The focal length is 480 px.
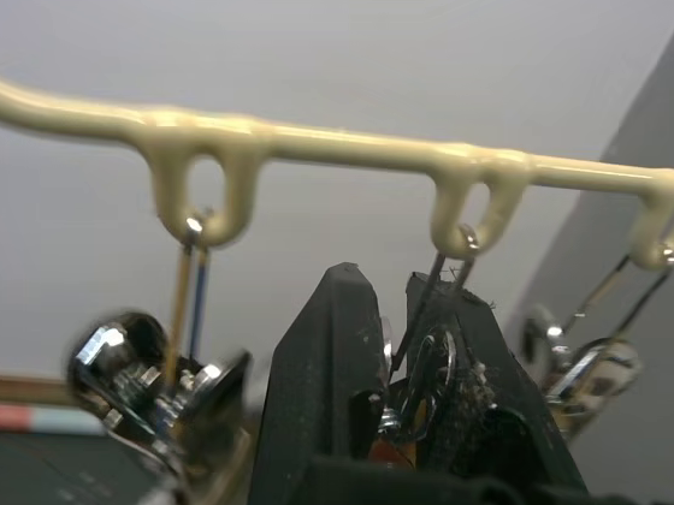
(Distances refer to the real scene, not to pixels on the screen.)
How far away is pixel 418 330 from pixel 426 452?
0.022 metres

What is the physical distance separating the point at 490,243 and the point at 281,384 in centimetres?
4.9

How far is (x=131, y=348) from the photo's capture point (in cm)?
11.6

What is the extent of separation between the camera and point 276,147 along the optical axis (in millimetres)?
81

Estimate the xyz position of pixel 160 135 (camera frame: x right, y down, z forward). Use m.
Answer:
(-0.029, -0.019, 0.078)

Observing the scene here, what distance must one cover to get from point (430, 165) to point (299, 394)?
44 millimetres

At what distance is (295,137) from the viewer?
0.266ft

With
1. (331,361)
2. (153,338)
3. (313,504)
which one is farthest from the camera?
(153,338)

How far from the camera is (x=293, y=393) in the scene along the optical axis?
66 millimetres

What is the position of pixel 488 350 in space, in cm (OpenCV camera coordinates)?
(2.4, 1.5, 7.3)

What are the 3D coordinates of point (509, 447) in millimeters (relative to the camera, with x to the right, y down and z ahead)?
(24, 27, 64)

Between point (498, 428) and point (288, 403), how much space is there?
0.097 feet

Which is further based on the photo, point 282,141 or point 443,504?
point 282,141

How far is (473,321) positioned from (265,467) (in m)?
0.040

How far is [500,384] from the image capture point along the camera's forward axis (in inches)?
2.63

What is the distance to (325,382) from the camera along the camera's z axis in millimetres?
67

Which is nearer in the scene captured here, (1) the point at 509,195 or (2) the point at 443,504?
(2) the point at 443,504

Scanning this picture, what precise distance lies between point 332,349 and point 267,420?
0.045 ft

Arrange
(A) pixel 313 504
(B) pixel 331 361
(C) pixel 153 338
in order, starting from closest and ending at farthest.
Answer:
1. (A) pixel 313 504
2. (B) pixel 331 361
3. (C) pixel 153 338

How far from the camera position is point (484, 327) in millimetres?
77

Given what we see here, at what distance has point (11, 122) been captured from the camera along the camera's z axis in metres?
0.085

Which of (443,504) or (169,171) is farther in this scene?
(169,171)

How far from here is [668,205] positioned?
3.90 inches
